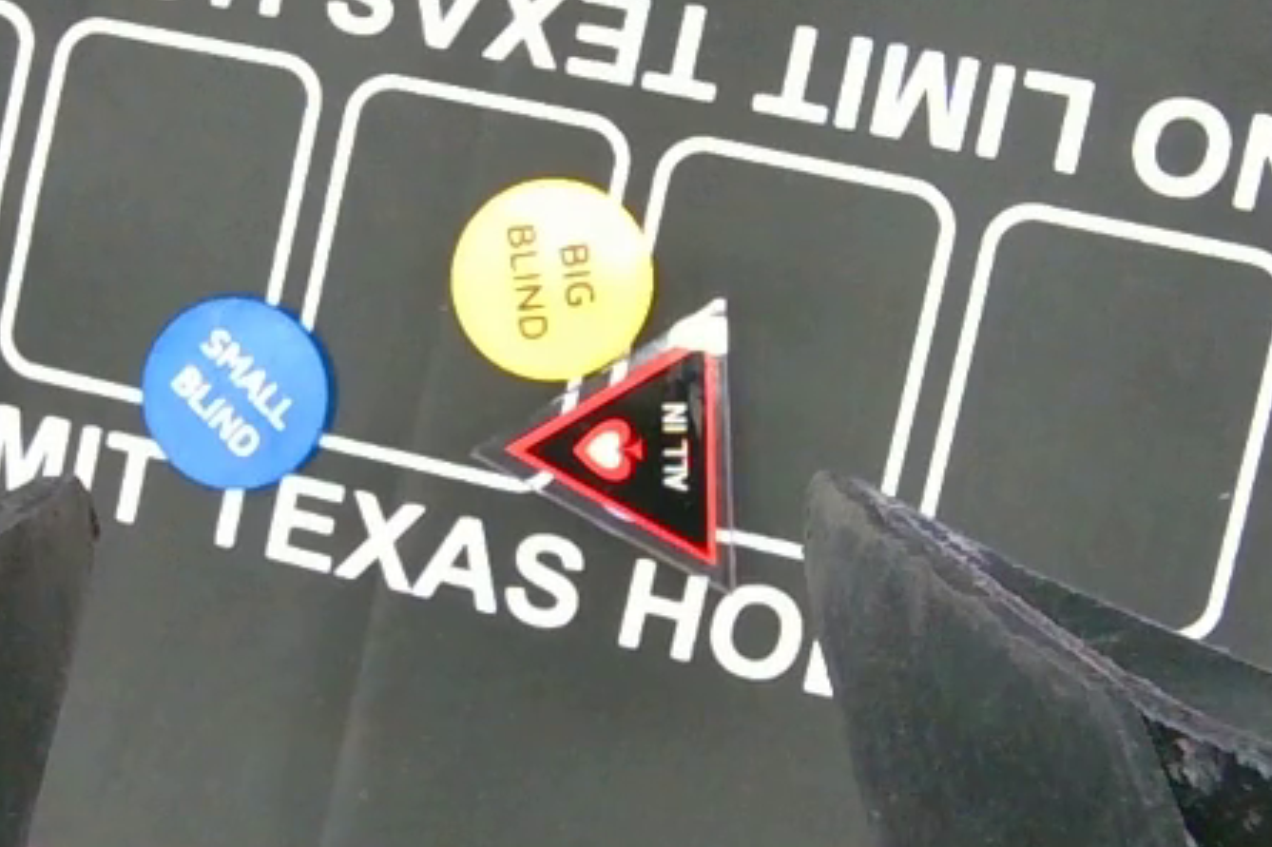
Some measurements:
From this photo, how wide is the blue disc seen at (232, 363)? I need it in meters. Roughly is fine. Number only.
0.05

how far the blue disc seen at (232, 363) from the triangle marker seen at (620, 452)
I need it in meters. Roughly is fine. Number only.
0.10

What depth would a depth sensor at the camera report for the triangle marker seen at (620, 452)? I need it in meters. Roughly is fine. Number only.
0.30

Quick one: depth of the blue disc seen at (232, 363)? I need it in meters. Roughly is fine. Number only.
0.31

